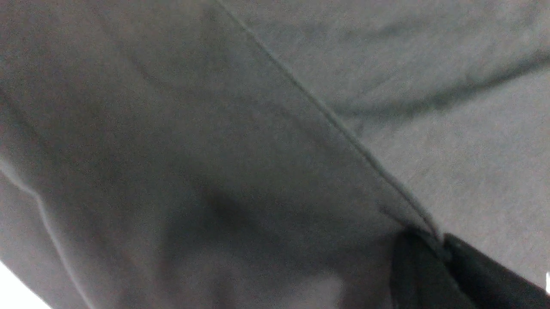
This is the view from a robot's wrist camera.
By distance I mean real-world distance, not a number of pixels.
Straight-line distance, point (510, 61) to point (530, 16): 0.9 inches.
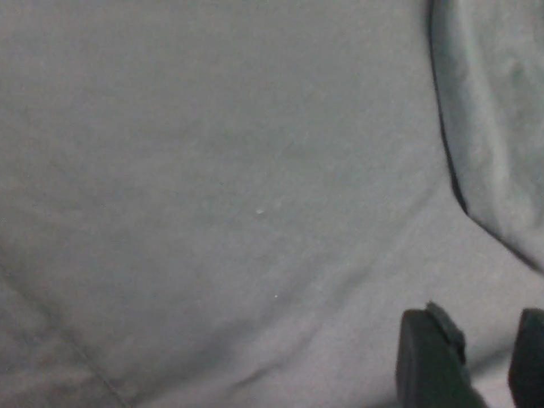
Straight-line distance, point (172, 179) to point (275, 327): 3.5 inches.
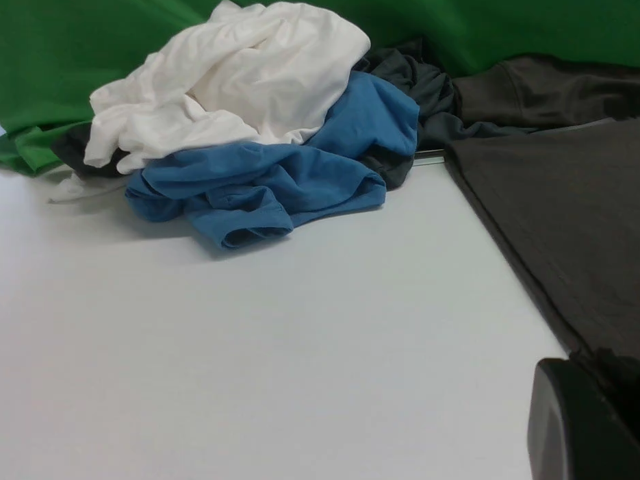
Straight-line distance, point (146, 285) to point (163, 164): 3.8 inches.
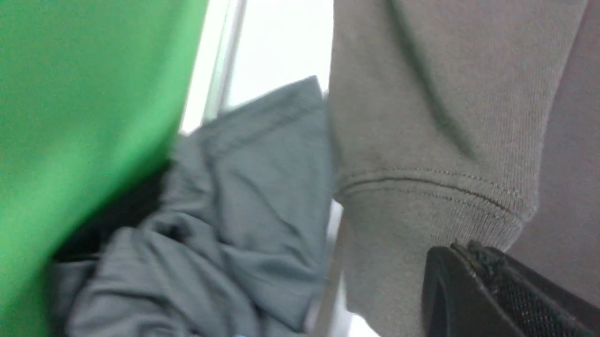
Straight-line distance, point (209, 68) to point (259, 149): 2.3 inches.
